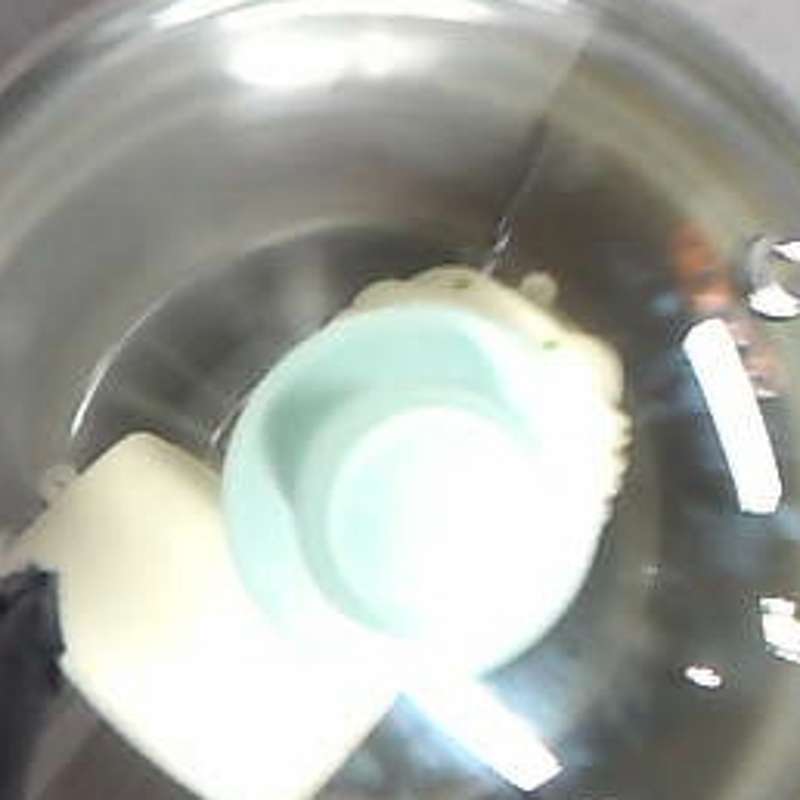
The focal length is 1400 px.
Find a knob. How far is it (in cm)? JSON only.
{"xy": [432, 485], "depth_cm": 16.2}
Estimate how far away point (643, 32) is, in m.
0.220
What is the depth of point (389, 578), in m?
0.161
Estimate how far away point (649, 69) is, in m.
0.219
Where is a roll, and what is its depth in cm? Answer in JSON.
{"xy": [168, 627], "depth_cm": 20.9}
